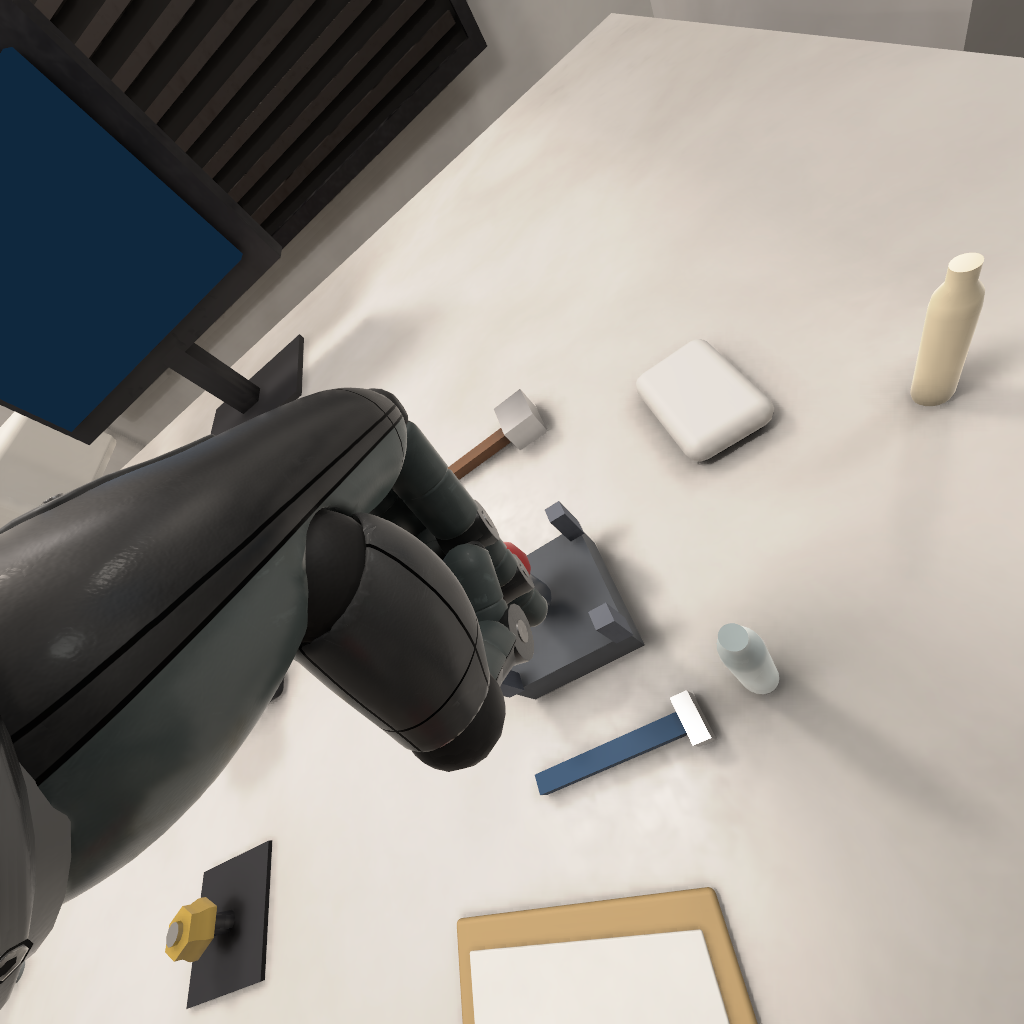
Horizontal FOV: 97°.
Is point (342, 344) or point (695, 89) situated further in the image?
point (342, 344)

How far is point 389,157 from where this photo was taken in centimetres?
209.4

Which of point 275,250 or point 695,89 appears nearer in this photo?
point 695,89

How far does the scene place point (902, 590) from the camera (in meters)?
0.33

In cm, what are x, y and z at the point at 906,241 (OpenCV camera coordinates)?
(39.3, -26.9, 45.0)

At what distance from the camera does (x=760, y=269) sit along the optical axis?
53.0 cm

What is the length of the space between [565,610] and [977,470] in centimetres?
33.3

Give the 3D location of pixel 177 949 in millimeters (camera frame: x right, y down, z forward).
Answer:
(-340, 445, 460)

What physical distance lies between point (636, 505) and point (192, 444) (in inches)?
17.03

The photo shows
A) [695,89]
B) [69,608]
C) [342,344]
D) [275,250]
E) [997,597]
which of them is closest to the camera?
[69,608]

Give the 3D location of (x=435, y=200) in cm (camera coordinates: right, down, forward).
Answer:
(-20.4, -82.9, 120.3)

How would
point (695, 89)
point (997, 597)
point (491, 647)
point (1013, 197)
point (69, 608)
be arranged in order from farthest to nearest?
point (695, 89), point (1013, 197), point (997, 597), point (491, 647), point (69, 608)

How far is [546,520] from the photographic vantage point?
20.93 inches

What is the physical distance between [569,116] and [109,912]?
1626 mm

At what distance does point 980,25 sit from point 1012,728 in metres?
0.98

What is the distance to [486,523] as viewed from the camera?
167 mm

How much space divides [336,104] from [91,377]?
1.63 meters

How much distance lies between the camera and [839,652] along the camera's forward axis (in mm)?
334

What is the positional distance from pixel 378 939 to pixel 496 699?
474 mm

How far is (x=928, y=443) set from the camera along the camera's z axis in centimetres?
36.3

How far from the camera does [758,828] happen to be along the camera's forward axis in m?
0.31

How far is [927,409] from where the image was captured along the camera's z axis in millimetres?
374

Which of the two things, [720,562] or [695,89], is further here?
[695,89]
